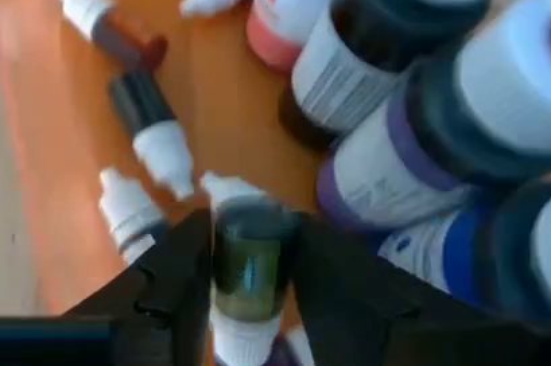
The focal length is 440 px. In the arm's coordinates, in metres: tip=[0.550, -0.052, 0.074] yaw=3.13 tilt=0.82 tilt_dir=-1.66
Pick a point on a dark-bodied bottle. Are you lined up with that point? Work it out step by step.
Dark-bodied bottle: at (247, 264)
Where the gripper would land if lowered vertically: (259, 234)
Offset right in the picture ≈ -0.005 m
Offset up in the picture ≈ -0.010 m
Picture right, in the arm's axes = (cos(yaw), sin(yaw)) = (cos(3.13), sin(3.13)) = (-1.000, 0.012)
Picture up, in the arm's axes = (-sin(yaw), cos(yaw)) = (-0.012, -1.000)
Move = offset right × picture right + offset up × picture up = -0.005 × (-1.000, 0.012) + (-0.010) × (-0.012, -1.000) = (0.005, 0.010) m
Goal = tip + move = (0.550, -0.052) + (0.005, 0.010) = (0.555, -0.042) m
Length of the move = √(0.005² + 0.010²) = 0.011 m
Lined up (within 0.02 m)? 0.011 < 0.02, so yes
